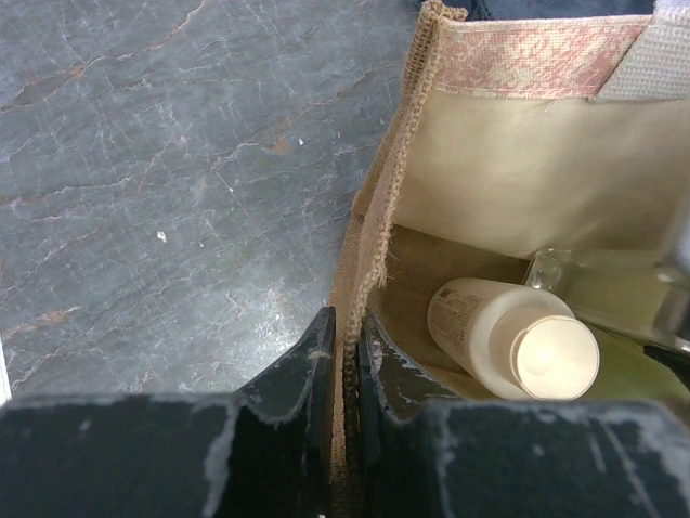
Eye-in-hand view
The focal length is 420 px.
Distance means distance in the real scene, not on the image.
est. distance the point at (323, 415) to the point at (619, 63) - 14 centimeters.
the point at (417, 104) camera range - 12 centimeters.
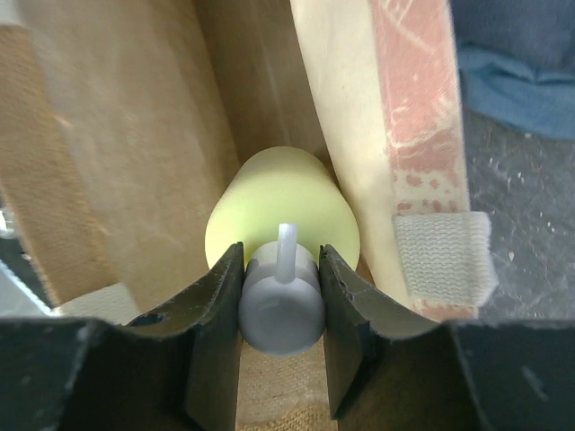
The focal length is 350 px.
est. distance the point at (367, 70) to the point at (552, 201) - 31 centimeters.
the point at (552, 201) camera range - 34 centimeters.
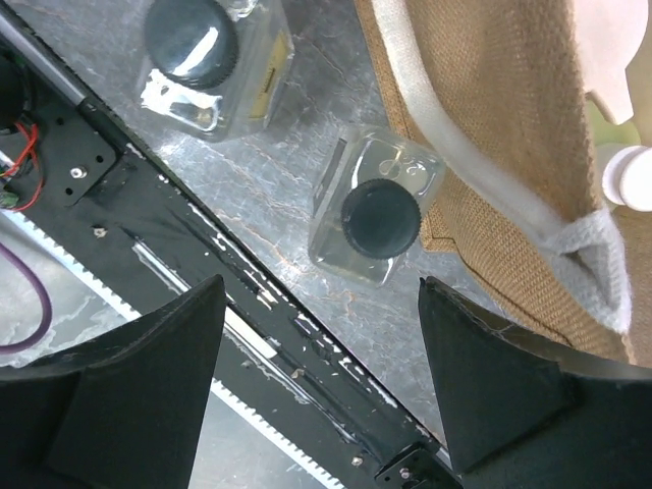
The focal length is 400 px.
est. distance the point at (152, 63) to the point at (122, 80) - 20 centimeters.
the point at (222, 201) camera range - 35 centimeters.
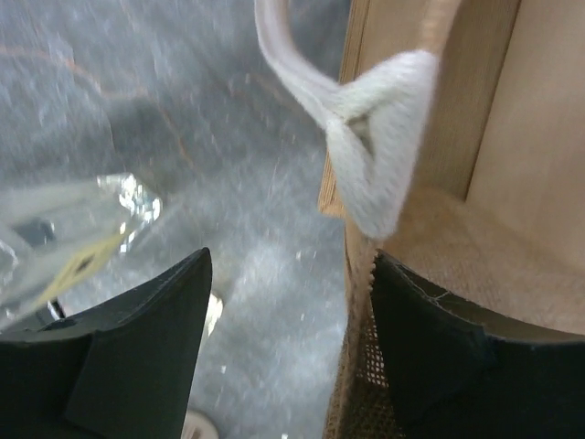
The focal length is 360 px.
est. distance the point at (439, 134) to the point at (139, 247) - 28 centimeters.
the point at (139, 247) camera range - 33 centimeters.
